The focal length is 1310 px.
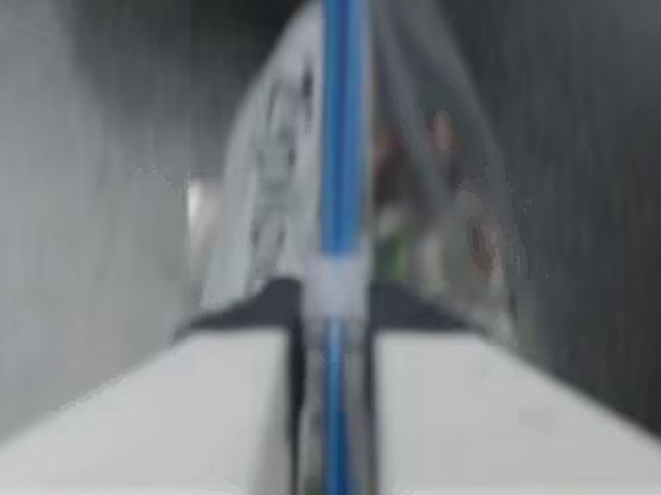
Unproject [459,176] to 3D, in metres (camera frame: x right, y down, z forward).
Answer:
(0.031, -0.017, 0.312)

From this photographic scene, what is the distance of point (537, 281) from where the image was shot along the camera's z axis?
30.8 centimetres

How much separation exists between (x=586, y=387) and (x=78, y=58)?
0.470ft

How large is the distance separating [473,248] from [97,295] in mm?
89

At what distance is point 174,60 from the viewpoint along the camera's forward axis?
315 millimetres

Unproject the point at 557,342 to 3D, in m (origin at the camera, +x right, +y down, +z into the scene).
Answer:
(0.053, 0.022, 0.304)

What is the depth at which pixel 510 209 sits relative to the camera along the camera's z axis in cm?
31.2

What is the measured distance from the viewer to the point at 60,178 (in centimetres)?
30.6

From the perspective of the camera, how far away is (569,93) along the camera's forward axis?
0.32 meters

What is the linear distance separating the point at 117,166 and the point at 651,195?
0.420ft

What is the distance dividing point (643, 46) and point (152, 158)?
0.12 metres

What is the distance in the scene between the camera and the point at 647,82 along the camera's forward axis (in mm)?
323

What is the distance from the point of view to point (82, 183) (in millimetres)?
306

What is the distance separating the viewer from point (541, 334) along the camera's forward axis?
304mm

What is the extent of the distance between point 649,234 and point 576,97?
3.8cm

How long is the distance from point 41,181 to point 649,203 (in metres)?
0.14

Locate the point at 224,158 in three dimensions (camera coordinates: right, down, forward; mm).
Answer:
(-25, -21, 310)

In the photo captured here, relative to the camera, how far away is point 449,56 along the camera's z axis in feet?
1.05
